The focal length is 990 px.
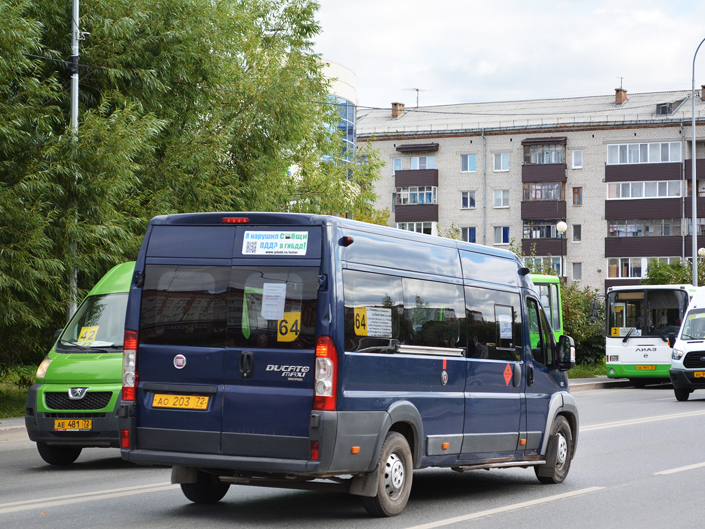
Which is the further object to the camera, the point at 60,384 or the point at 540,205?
the point at 540,205

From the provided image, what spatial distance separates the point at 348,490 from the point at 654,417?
40.3 feet

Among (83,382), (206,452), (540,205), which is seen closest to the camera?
(206,452)

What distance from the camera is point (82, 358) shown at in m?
11.8

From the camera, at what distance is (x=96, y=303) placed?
41.5 ft

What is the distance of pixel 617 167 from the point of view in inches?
2746

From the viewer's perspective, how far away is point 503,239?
239 feet

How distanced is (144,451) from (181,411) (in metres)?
0.47

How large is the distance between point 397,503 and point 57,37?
14462 millimetres

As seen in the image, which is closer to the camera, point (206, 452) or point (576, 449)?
point (206, 452)

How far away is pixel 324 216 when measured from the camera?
7671 millimetres

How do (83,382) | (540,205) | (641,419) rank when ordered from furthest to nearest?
(540,205)
(641,419)
(83,382)

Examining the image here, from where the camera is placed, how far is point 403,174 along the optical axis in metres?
75.6

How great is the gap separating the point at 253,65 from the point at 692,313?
13.3m

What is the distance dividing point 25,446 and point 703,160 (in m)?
61.3

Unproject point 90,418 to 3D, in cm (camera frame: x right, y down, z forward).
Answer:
(-300, 176, 1130)

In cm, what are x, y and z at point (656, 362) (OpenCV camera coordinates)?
(896, 289, 2913)

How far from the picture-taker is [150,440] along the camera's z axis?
7920mm

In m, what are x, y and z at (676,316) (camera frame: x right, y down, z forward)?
(9.62, 1.56, 29.33)

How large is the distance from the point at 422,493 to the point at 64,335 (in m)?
5.36

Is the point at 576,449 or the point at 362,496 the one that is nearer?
the point at 362,496

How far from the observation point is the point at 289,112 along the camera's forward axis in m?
23.6

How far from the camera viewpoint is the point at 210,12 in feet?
68.7
